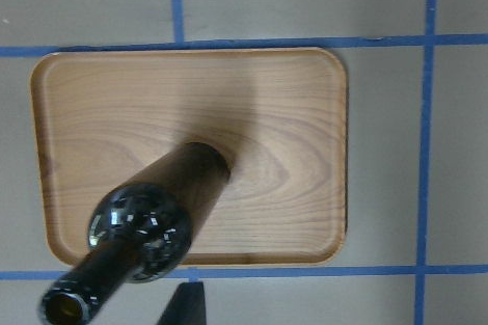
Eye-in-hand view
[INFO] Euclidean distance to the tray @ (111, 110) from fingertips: 39 cm.
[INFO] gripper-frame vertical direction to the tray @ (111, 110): Up.
